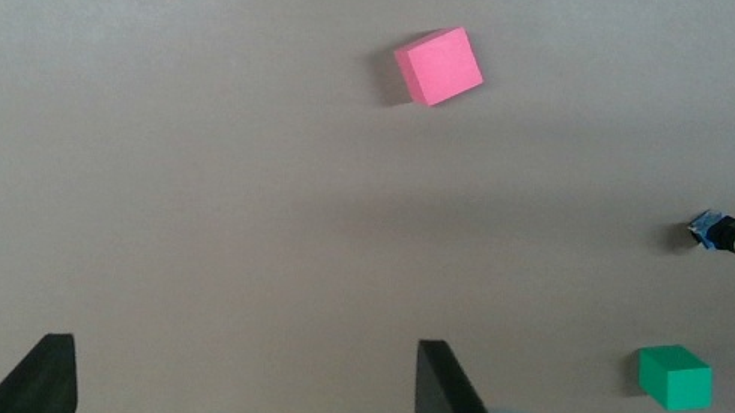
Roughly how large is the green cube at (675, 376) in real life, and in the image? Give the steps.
Actual size: about 7.1 cm
Endpoints: (675, 346), (675, 409)
Size in the image = 409 - 346 = 63 px
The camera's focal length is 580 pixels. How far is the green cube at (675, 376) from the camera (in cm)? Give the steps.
Distance = focal length * actual size / size in the image = 580 * 7.1 / 63 = 65.4 cm
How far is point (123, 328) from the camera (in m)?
0.670
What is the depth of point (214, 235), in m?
0.652
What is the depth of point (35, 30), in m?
0.609
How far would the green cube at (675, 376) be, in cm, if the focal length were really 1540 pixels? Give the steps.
Distance = focal length * actual size / size in the image = 1540 * 7.1 / 63 = 173.6 cm
